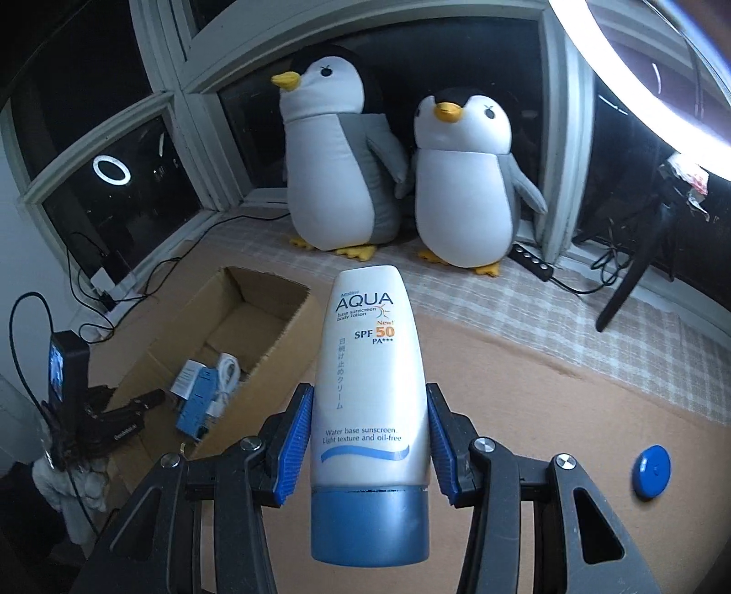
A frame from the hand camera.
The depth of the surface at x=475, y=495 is 2.4 in.
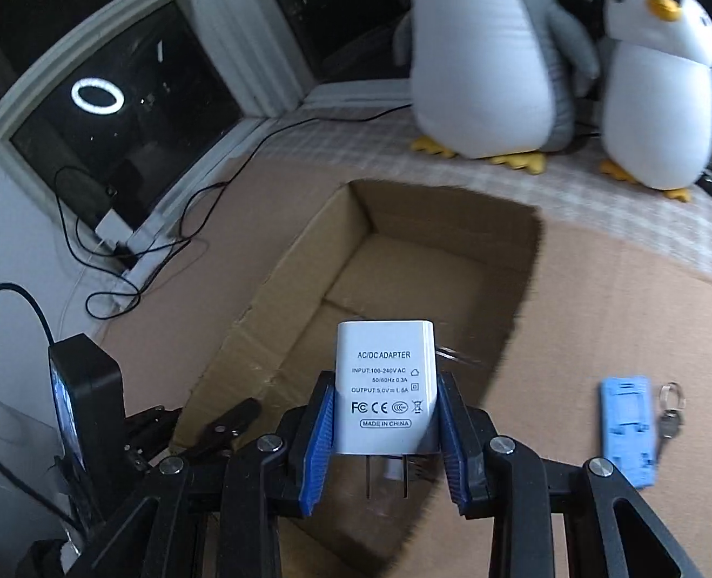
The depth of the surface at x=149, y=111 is 17.3 in.
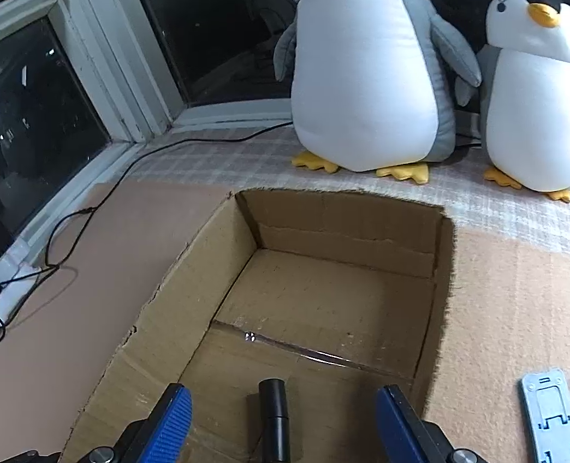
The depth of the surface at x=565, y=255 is 8.8 in.
